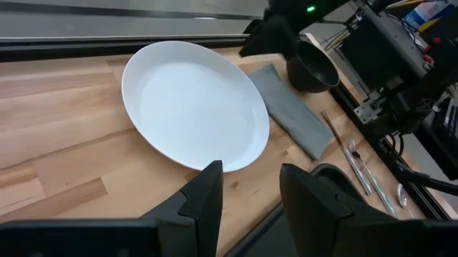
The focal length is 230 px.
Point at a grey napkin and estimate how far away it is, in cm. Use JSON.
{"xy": [296, 118], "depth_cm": 53.1}
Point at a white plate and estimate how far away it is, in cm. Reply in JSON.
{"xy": [195, 106], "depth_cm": 41.0}
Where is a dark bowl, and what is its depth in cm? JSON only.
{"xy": [315, 61], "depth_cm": 65.8}
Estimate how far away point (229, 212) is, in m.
0.341
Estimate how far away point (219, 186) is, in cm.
8.9
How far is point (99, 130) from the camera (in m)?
0.308
